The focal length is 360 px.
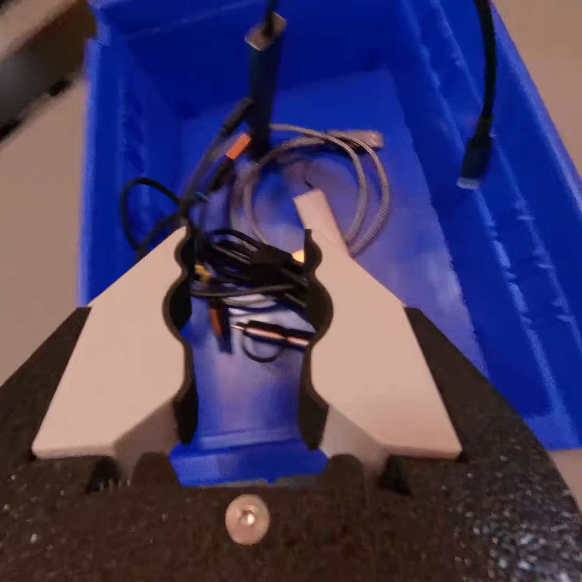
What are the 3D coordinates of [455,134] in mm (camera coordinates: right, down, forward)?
(93, -93, 218)

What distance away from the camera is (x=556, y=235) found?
0.163 m

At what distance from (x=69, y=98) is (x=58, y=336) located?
36.0 centimetres

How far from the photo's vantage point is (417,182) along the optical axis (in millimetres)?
268

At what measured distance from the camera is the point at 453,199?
0.766ft

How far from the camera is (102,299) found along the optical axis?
0.091m

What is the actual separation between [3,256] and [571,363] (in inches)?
15.34

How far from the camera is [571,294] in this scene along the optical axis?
162 millimetres

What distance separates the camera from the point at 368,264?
257 millimetres

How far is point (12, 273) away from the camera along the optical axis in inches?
11.11

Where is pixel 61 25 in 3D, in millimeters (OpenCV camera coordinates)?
(-253, -293, 350)

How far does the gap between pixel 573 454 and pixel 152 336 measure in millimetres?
244

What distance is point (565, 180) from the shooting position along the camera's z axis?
0.153 meters

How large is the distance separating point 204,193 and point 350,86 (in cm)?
15.7
